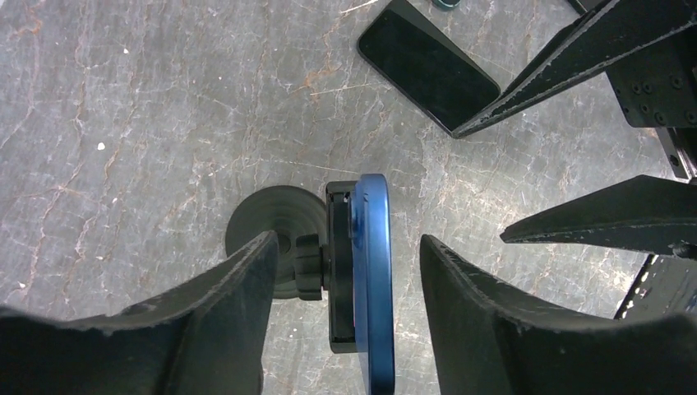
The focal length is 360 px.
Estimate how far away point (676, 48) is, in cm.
12.9
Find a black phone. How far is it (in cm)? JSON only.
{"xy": [405, 47], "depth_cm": 35.6}
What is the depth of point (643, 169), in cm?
37.6
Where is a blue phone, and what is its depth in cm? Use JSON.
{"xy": [369, 201], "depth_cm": 10.2}
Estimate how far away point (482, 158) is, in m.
0.368
